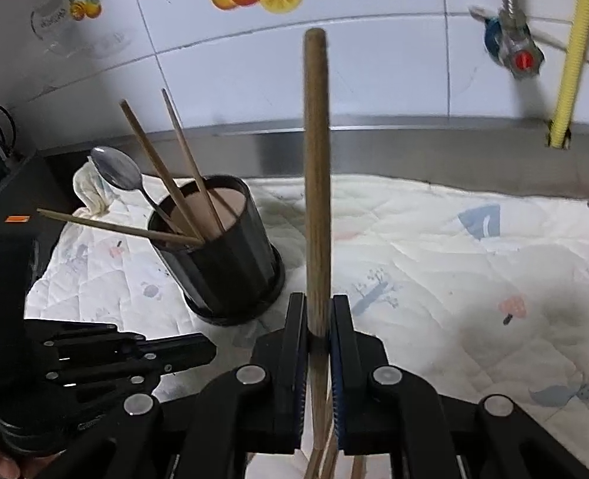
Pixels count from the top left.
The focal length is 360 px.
Can you tell if the surface at (372, 303) is closer to the camera than the surface at (43, 240)?
=> yes
Please tell me whether the surface at (548, 39) or the surface at (20, 289) is farther from the camera.
=> surface at (548, 39)
Guess how far the surface at (129, 285) is from the lens. Give it in centimeters.
=> 42.1
